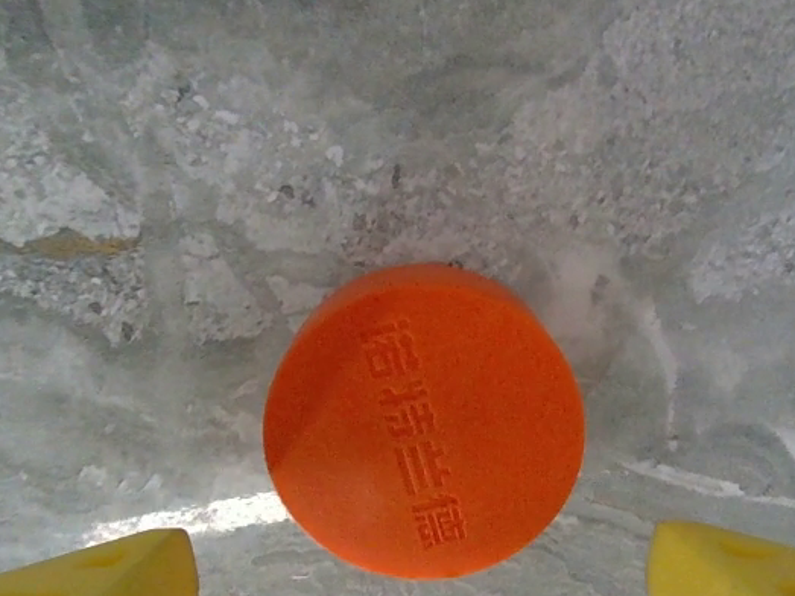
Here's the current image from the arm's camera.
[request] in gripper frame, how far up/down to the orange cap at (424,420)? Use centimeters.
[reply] 2.0 cm up
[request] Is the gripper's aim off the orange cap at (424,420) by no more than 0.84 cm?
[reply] No
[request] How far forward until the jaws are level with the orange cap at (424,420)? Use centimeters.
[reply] 0.7 cm
